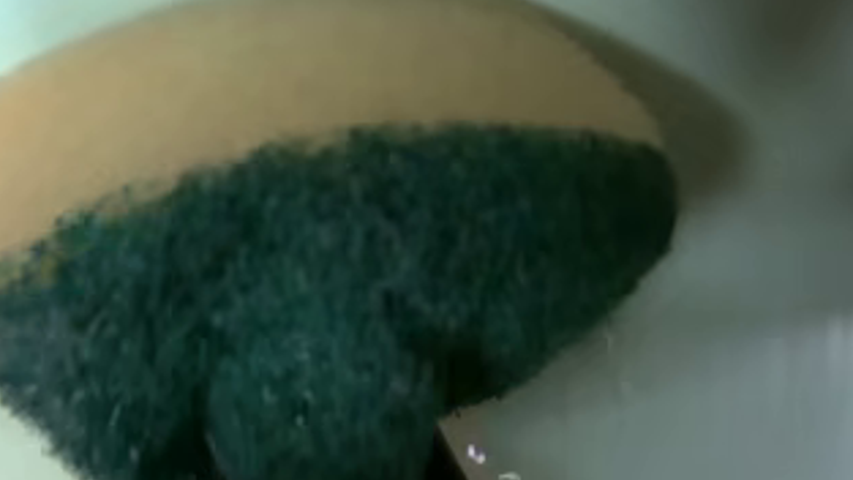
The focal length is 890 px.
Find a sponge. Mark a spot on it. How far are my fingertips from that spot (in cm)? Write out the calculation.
Where the fingertips would meet: pixel (339, 446), depth ≈ 9.5 cm
Sponge: pixel (295, 208), depth ≈ 7.5 cm
Ahead = object depth - fingertip depth = 7.5 - 9.5 = -2.0 cm
Right of the fingertips ≈ -0.4 cm
Down from the fingertips ≈ -2.7 cm
Total distance = √(ahead² + right² + down²) = √((-2.0)² + (-0.4)² + (-2.7)²) = 3.4 cm
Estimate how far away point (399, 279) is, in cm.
7.6
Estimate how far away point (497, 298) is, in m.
0.081
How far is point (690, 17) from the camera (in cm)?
9.5
